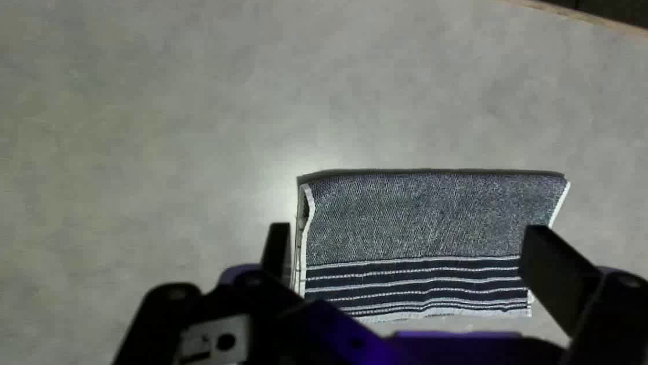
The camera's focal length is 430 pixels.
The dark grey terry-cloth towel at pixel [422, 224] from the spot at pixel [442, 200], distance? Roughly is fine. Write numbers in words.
five centimetres

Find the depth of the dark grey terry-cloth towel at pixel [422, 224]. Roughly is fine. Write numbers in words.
sixty-three centimetres

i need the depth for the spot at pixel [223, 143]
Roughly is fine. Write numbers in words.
fifty-four centimetres

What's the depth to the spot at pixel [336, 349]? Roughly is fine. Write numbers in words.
eight centimetres

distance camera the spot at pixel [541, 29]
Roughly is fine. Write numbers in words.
fifty-eight centimetres

